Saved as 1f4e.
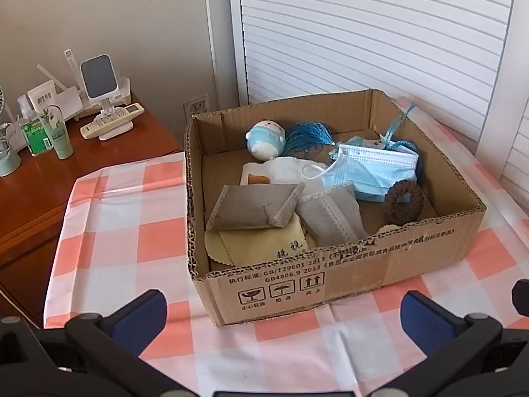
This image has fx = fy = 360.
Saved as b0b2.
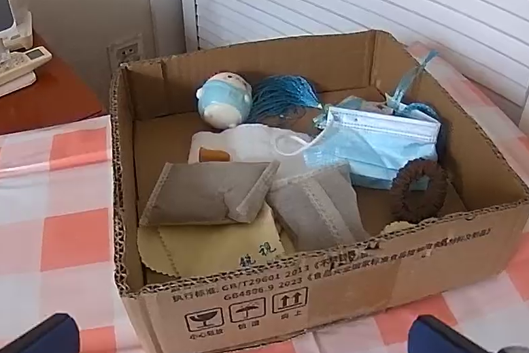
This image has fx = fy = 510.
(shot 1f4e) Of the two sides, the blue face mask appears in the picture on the right.
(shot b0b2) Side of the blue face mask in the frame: right.
